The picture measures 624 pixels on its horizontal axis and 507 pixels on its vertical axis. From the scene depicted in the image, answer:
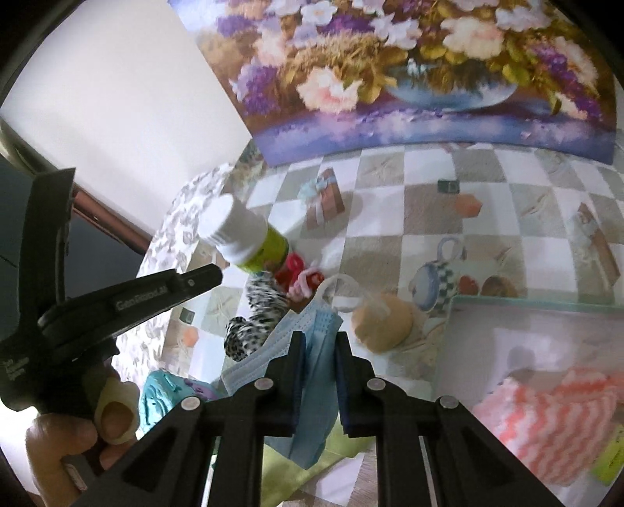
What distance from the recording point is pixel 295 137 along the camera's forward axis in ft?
1.038

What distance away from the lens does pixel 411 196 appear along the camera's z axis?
23.3cm

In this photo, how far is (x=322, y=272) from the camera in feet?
0.811

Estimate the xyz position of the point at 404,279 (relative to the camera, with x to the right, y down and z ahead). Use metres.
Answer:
(0.079, 0.004, 0.204)

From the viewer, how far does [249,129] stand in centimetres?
32.3

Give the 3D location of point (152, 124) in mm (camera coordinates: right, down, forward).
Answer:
(-422, -389, 417)

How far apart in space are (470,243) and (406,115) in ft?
0.591

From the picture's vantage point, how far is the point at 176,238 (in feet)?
1.482

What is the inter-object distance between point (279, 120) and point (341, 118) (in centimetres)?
9.5

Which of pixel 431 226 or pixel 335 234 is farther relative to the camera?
pixel 335 234

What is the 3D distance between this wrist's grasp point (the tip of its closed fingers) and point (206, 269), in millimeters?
102

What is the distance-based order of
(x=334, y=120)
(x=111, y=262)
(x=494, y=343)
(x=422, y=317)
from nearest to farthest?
(x=494, y=343), (x=422, y=317), (x=334, y=120), (x=111, y=262)

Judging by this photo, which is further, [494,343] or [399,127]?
[399,127]

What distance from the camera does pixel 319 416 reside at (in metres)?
0.100

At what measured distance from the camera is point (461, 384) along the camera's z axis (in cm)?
14.3

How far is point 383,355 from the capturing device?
0.611 feet

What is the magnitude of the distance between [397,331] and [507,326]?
0.095m

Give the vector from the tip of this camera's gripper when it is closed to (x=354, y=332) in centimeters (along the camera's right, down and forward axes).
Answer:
(3.3, 1.5, 7.7)

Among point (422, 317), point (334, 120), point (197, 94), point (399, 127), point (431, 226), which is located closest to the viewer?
point (422, 317)

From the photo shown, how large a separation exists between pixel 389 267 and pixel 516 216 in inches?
5.68

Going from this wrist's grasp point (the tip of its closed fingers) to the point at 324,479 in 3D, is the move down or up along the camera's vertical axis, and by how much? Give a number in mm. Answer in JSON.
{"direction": "down", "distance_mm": 145}

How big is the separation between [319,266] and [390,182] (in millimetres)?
128

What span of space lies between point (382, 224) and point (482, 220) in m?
0.105

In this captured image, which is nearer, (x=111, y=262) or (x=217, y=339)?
(x=217, y=339)

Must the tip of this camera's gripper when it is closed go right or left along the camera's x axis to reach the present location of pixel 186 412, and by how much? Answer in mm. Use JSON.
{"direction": "left", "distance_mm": 43}

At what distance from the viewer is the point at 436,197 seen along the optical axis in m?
0.219

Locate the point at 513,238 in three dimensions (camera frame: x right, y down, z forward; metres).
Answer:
(0.182, -0.034, 0.163)
